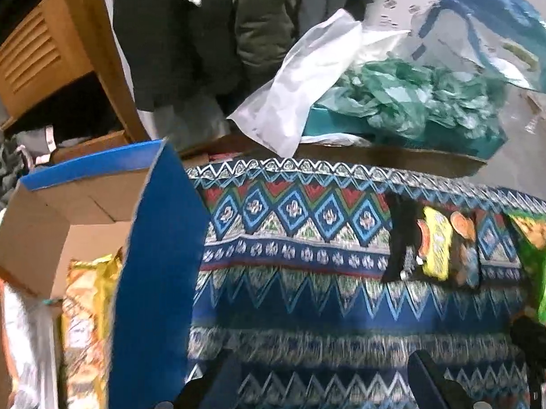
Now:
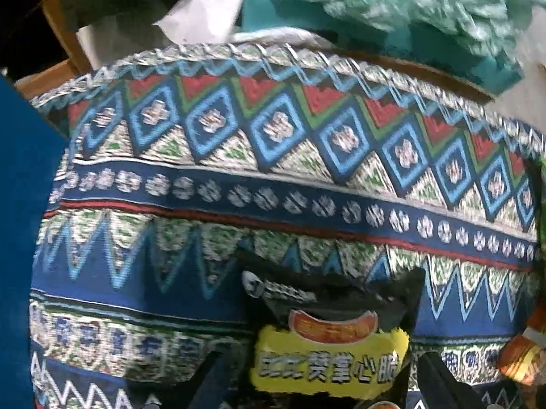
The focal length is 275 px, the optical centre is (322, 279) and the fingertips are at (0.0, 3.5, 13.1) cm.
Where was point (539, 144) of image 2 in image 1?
[516, 200]
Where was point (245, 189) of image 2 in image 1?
[310, 252]
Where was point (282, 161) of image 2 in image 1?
[335, 236]
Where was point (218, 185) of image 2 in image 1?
[294, 249]
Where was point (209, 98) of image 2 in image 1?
[287, 196]
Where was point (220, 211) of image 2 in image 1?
[296, 264]
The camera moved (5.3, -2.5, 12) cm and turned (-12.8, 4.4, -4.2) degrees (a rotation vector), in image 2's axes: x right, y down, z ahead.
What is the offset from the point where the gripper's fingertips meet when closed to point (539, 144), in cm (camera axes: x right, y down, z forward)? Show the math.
In image 1: (516, 200)
Lens distortion: too large to triangulate
Estimated depth ~ 15.1 cm
Right of the camera ~ 17.8 cm
Down from the camera ~ -11.1 cm
Offset = (right, down, depth) - fingertips = (17.8, -11.1, 15.1) - (0.0, 3.5, 13.1) = (17.8, -14.6, 2.0) cm
If I closed now, would that point be between the fingertips? no
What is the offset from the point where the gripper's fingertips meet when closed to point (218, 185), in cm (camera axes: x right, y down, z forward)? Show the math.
In image 1: (294, 249)
Lens distortion: too large to triangulate
Estimated depth ~ 12.1 cm
Right of the camera ~ -5.0 cm
Down from the camera ~ -4.6 cm
Offset = (right, down, depth) - fingertips = (-5.0, -4.6, 12.1) - (0.0, 3.5, 13.1) = (-5.0, -8.1, -1.0) cm
If I closed now, would that point be between the fingertips? no
